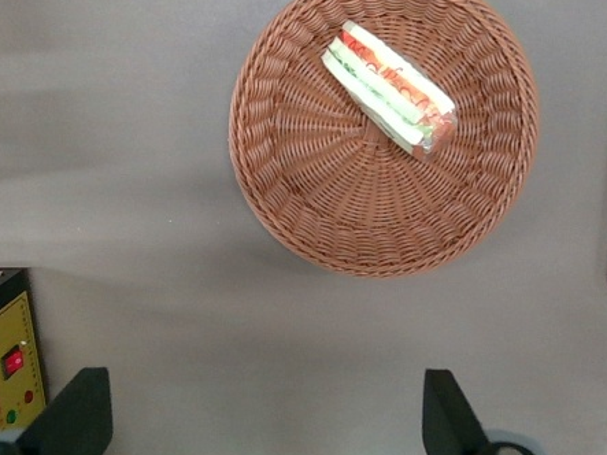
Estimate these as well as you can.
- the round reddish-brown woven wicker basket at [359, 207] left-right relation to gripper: Right
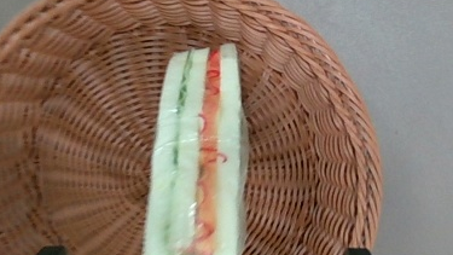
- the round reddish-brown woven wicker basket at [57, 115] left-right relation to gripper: Left
